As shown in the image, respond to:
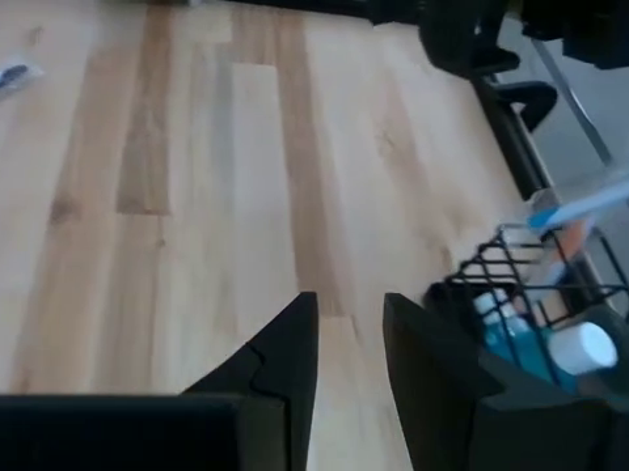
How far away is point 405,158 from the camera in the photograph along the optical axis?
0.40m

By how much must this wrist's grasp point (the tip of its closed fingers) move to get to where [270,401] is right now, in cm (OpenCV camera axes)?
(-1.5, 0.1, -5.7)

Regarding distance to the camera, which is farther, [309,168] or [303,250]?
[309,168]

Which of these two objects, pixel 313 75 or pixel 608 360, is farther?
pixel 313 75

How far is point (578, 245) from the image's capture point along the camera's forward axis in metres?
0.24

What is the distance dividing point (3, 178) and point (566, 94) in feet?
8.06

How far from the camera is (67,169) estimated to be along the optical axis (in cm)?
32.1

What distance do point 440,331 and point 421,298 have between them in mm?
255

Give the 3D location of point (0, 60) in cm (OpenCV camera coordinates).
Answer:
(-27.2, -15.2, 36.4)

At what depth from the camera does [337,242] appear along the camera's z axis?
33.8cm

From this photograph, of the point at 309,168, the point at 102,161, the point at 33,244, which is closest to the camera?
the point at 33,244

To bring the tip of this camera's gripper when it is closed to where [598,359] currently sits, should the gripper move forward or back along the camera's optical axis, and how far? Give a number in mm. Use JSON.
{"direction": "forward", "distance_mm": 100}

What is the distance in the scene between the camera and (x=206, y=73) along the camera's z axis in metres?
0.41

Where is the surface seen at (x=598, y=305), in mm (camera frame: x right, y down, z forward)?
(162, 40, 243)

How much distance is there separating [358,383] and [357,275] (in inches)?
3.20

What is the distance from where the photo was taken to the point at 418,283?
0.33m

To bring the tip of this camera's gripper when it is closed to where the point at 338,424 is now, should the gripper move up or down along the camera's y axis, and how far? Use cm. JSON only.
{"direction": "down", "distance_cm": 10.0}

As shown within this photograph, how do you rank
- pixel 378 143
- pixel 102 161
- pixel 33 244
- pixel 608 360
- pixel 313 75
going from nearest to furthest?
pixel 608 360 → pixel 33 244 → pixel 102 161 → pixel 378 143 → pixel 313 75

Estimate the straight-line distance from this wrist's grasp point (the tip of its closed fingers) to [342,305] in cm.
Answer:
20.5

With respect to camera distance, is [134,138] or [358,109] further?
[358,109]

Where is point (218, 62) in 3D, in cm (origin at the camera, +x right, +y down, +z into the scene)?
(-9.5, -17.2, 41.9)

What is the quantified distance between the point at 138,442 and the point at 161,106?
1.253ft

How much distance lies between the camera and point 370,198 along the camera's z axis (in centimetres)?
36.9

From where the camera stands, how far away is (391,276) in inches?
13.10

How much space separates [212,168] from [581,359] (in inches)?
11.15

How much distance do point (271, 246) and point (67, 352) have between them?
0.493ft

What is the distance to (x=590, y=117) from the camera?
2069mm
